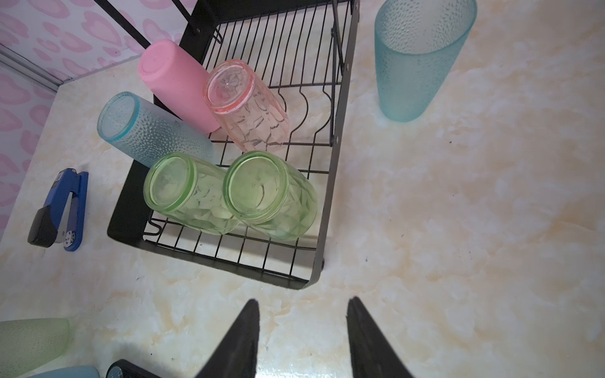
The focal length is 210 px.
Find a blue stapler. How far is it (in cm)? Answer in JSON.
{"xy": [60, 209], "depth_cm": 38.7}
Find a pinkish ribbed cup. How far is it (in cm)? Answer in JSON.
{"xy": [249, 108], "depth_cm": 23.1}
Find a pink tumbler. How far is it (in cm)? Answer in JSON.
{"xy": [173, 85], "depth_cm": 26.2}
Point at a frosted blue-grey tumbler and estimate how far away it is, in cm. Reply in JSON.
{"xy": [147, 131], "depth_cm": 23.6}
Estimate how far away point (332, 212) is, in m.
0.28
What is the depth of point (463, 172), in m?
0.24
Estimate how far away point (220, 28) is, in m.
0.42
